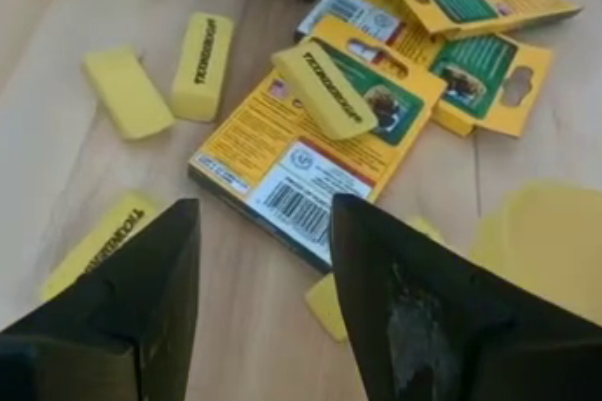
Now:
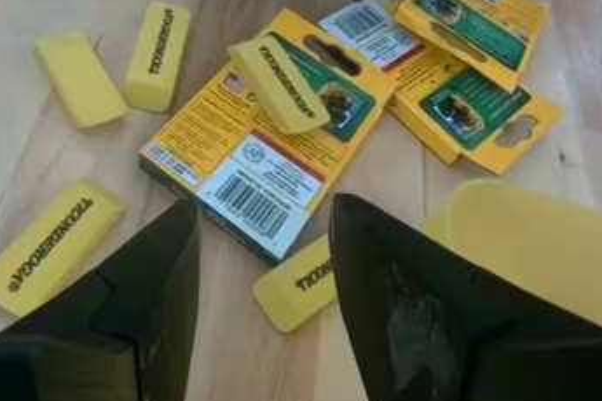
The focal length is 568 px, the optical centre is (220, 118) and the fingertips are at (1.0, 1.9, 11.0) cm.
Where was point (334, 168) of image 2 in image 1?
[384, 172]
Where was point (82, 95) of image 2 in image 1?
[130, 107]
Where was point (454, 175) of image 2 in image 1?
[509, 176]
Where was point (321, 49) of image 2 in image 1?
[366, 53]
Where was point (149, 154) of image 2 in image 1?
[197, 164]
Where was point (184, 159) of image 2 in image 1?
[232, 168]
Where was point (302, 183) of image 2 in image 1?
[352, 189]
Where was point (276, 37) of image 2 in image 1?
[319, 43]
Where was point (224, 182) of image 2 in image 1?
[273, 189]
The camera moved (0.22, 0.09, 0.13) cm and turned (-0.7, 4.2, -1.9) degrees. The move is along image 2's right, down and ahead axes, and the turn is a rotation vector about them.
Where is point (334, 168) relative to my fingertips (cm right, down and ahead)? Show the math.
Same point in image 1: (384, 172)
Lens distortion: small
With the camera's turn undone = (384, 172) rotated by (0.7, -4.2, 1.9) degrees = (338, 169)
Disparity in x = 338 - 334 = 4 px, too small to triangulate
Estimated depth ≈ 24.5 cm
Right of the camera = (x - centre x) * depth / focal length = (334 - 220) * 24.5 / 568 = 4.9 cm
Down from the camera = (y - centre y) * depth / focal length = (168 - 118) * 24.5 / 568 = 2.2 cm
From the fingertips = (right, down, depth) - fingertips = (4.9, 2.2, 24.5) - (1.0, 1.9, 11.0) = (3.9, 0.3, 13.5) cm
If I closed now, would that point be between the fingertips? no
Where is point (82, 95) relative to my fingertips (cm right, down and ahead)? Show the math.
Same point in image 1: (130, 107)
Lens distortion: small
With the camera's turn undone = (130, 107) rotated by (0.7, -4.2, 1.9) degrees = (87, 96)
Disparity in x = 87 - 82 = 5 px, too small to triangulate
Estimated depth ≈ 24.2 cm
Right of the camera = (x - centre x) * depth / focal length = (82 - 220) * 24.2 / 568 = -5.9 cm
Down from the camera = (y - centre y) * depth / focal length = (95 - 118) * 24.2 / 568 = -1.0 cm
From the fingertips = (right, down, depth) - fingertips = (-5.9, -1.0, 24.2) - (1.0, 1.9, 11.0) = (-6.9, -2.9, 13.2) cm
If I closed now, would that point be between the fingertips? no
